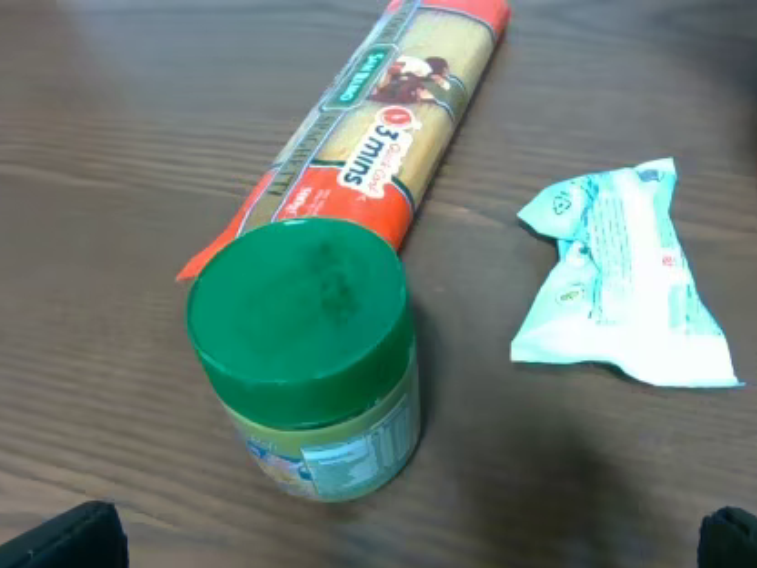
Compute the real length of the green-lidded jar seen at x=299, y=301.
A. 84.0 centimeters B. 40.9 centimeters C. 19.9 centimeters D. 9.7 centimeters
D.
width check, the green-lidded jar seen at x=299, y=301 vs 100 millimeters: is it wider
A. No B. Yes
A.
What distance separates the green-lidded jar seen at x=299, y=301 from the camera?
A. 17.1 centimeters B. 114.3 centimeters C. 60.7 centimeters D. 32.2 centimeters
A.
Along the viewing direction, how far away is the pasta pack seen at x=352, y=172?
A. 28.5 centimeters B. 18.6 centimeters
A.
